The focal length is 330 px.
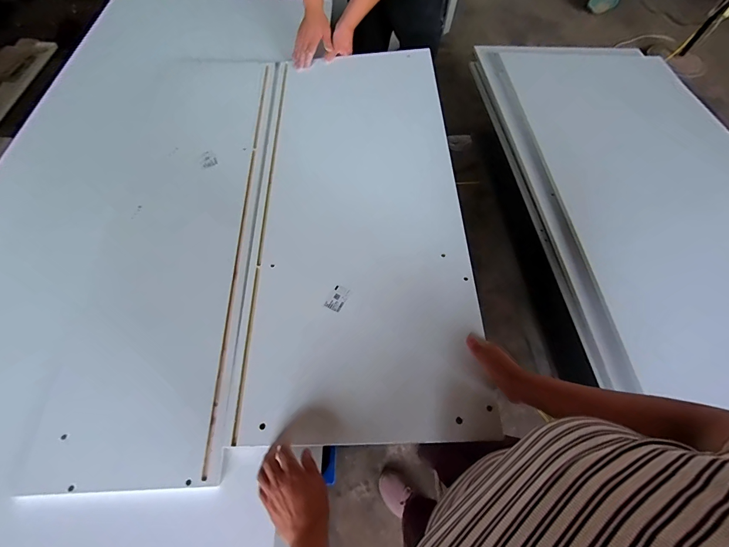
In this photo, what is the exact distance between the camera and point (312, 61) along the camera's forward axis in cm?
105.8

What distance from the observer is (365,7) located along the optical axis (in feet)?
3.40

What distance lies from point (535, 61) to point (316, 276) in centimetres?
152.3

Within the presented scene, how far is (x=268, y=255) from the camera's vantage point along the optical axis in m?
0.76

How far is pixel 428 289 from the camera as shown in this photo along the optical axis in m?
0.70

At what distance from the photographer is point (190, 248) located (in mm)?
858

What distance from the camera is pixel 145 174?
82.5cm

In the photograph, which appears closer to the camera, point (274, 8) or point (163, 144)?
point (163, 144)

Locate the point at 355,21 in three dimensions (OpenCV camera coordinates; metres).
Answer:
(-0.027, -0.808, 1.073)

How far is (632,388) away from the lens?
0.89m

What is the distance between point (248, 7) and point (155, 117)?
701mm

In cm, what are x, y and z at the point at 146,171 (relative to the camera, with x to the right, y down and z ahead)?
(-53.9, -25.2, 82.8)

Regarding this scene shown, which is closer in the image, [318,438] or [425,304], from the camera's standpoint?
[318,438]

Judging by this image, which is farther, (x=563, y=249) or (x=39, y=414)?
(x=563, y=249)

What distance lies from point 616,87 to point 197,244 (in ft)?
5.88

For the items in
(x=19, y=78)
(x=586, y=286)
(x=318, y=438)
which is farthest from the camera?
(x=19, y=78)

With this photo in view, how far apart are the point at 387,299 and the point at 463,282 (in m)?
0.16

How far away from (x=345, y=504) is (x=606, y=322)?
102.2 cm

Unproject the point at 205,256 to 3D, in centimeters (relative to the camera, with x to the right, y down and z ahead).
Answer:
(-41.5, -4.5, 87.4)

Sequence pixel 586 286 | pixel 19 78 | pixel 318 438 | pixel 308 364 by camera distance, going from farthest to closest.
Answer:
pixel 19 78 → pixel 586 286 → pixel 308 364 → pixel 318 438

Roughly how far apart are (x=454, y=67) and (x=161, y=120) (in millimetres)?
1772

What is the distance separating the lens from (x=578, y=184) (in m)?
1.45

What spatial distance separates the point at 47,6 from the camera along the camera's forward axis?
183.4 cm
